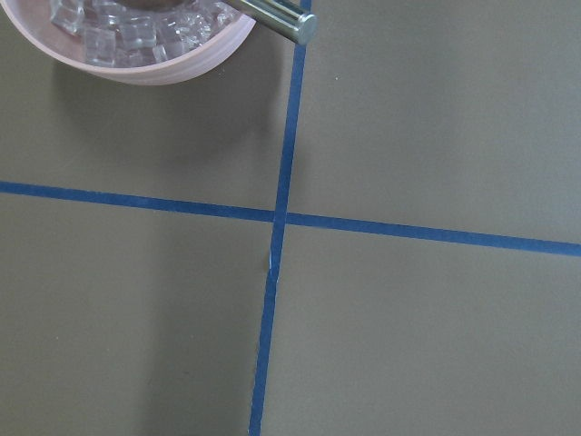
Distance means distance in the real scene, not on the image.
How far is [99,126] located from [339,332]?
0.275 metres

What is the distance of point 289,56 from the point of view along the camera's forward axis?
367 mm

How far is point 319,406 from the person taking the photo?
13.66 inches

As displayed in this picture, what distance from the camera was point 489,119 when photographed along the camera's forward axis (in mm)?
356

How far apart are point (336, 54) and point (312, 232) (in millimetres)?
156

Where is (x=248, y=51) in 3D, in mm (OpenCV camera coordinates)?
(-38, -145, 369)

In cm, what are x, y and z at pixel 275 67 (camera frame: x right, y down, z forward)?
(-1.4, -13.0, 36.7)

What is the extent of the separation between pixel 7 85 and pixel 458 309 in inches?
17.40

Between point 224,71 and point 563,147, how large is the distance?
0.296 m

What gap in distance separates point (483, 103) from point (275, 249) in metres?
0.216

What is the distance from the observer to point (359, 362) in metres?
0.348

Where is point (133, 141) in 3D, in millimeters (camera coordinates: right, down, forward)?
(-139, -66, 369)

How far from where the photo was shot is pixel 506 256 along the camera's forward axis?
1.141 feet

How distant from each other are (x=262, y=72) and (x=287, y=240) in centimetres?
14.8

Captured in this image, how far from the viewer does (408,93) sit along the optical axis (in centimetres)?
36.0

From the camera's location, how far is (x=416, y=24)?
36.4 centimetres

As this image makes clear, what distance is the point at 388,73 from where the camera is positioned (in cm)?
36.2

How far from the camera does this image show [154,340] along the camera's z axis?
1.172ft
